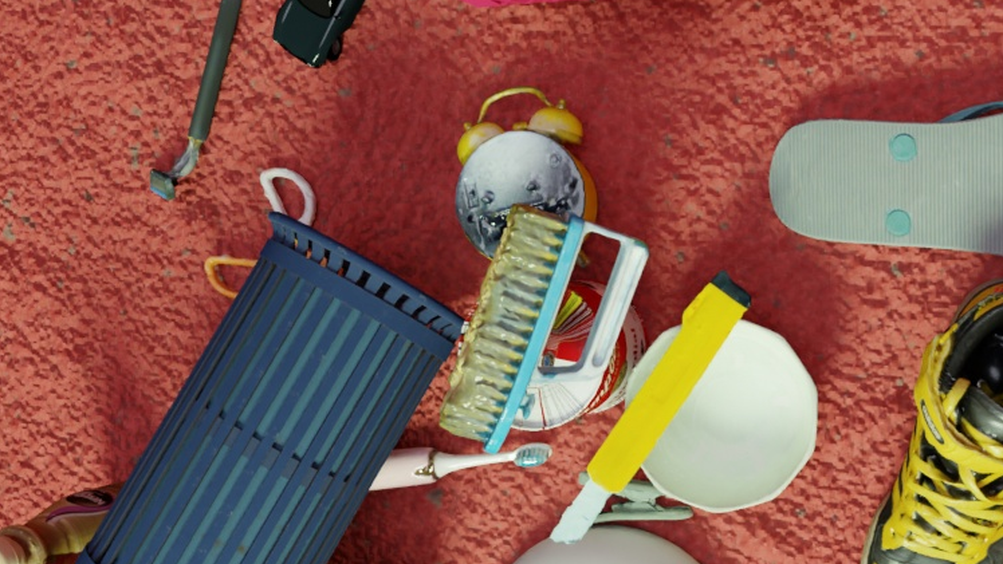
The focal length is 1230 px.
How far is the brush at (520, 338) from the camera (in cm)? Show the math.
Edges: (575, 216), (488, 452)
True span across the line of sight ≈ 13.4 cm
Apparent span = √((575 - 488)² + (452 - 216)²) = 252 px
Depth = focal length × true span / apparent span = 1230 × 13.4 / 252 = 65.4 cm
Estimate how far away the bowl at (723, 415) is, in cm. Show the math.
Edges: (741, 318), (741, 509)
True span across the line of sight ≈ 11.7 cm
Apparent span = 509 - 318 = 191 px
Depth = focal length × true span / apparent span = 1230 × 11.7 / 191 = 75.3 cm
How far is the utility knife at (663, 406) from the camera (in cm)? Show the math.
Edges: (735, 282), (560, 542)
True span across the line of sight ≈ 18.4 cm
Apparent span = √((735 - 560)² + (542 - 282)²) = 313 px
Depth = focal length × true span / apparent span = 1230 × 18.4 / 313 = 72.3 cm
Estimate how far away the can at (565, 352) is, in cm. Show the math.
Edges: (598, 284), (539, 431)
True span across the line of sight ≈ 9.6 cm
Apparent span = √((598 - 539)² + (431 - 284)²) = 158 px
Depth = focal length × true span / apparent span = 1230 × 9.6 / 158 = 74.7 cm
